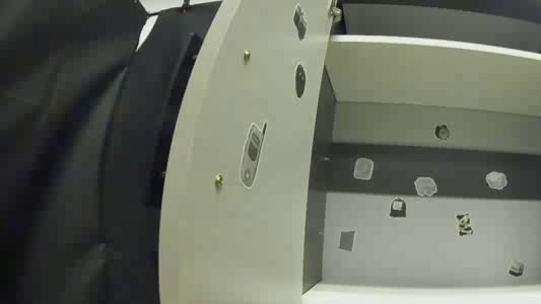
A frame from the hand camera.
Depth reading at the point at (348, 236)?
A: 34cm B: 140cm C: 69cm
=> C
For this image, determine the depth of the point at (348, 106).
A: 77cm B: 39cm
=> A
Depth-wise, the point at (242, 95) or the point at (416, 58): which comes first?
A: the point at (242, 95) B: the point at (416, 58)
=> A
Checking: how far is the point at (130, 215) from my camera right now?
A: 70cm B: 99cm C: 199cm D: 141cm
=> B
